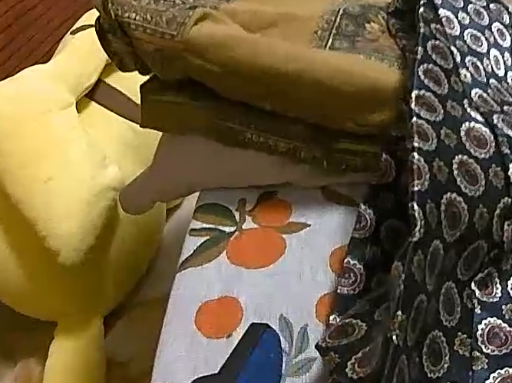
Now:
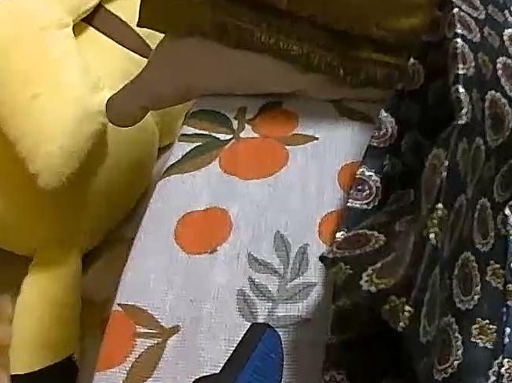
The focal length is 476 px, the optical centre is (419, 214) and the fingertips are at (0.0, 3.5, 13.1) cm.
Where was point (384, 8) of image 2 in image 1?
[357, 106]
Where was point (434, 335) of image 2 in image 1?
out of view
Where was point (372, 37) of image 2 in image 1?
[349, 131]
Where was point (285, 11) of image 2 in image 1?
[269, 112]
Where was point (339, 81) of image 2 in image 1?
[324, 171]
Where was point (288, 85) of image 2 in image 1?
[280, 176]
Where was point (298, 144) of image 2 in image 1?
[293, 232]
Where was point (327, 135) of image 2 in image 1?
[317, 221]
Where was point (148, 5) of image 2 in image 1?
[147, 108]
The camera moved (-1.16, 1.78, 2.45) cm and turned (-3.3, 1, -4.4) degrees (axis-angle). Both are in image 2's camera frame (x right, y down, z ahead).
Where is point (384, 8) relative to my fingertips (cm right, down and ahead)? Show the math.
Same point in image 1: (357, 106)
Lens distortion: too large to triangulate
Depth ≈ 15.2 cm
Right of the camera ≈ -1.2 cm
Down from the camera ≈ -7.1 cm
Offset = (right, down, depth) − fingertips = (-1.2, -7.1, 15.2) − (0.0, 3.5, 13.1) = (-1.2, -10.6, 2.1) cm
Between the fingers? no
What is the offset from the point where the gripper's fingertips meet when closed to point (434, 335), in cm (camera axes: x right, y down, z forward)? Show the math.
Same point in image 1: out of view, so can't triangulate
Depth ≈ 10.3 cm
Right of the camera = (x − centre x) × depth / focal length = (434 − 419) × 10.3 / 476 = 0.3 cm
Down from the camera = (y − centre y) × depth / focal length = (335 − 214) × 10.3 / 476 = 2.6 cm
Offset = (right, down, depth) − fingertips = (0.3, 2.6, 10.3) − (0.0, 3.5, 13.1) = (0.3, -0.9, -2.8) cm
Between the fingers? maybe
